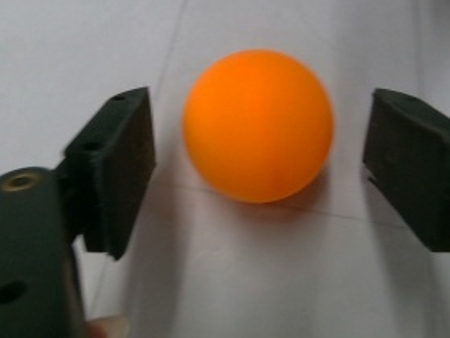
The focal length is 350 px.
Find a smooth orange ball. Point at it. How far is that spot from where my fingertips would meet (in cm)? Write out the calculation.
Where the fingertips would meet: pixel (253, 128), depth ~ 10.8 cm
Smooth orange ball: pixel (258, 114), depth ~ 7.8 cm
Ahead = object depth - fingertip depth = 7.8 - 10.8 = -3.0 cm
Right of the fingertips ~ 0.0 cm
Down from the fingertips ~ -0.2 cm
Total distance = sqrt(ahead**2 + right**2 + down**2) = sqrt((-3.0)**2 + 0.0**2 + (-0.2)**2) = 3.0 cm
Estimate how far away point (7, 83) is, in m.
0.12
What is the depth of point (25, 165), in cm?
10.7
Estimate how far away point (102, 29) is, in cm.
13.1
